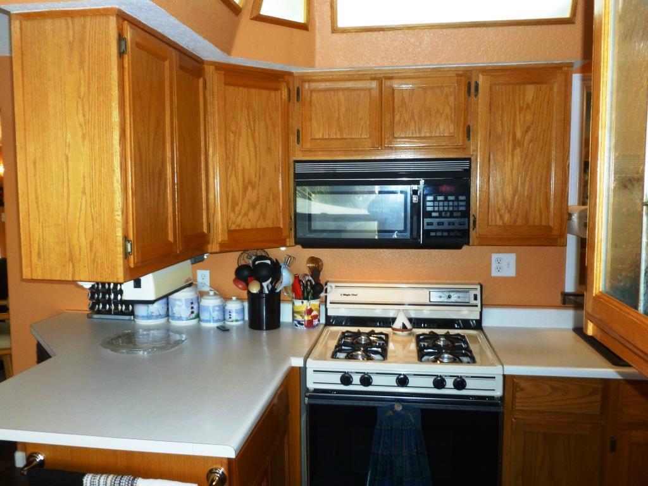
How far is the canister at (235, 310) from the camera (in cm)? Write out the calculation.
Opposite edges: (234, 296), (234, 325)
True span ~ 14.8 cm
Span in pixels = 325 - 296 = 29 px
Focal length ~ 520 px
Depth = focal length * true span / span in pixels = 520 * 14.8 / 29 = 265.4 cm
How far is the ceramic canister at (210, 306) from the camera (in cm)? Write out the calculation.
Opposite edges: (211, 290), (211, 326)
True span ~ 18.1 cm
Span in pixels = 326 - 290 = 36 px
Depth = focal length * true span / span in pixels = 520 * 18.1 / 36 = 261.4 cm
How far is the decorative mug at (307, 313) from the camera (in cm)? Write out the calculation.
Opposite edges: (305, 300), (305, 328)
True span ~ 14.4 cm
Span in pixels = 328 - 300 = 28 px
Depth = focal length * true span / span in pixels = 520 * 14.4 / 28 = 267.4 cm
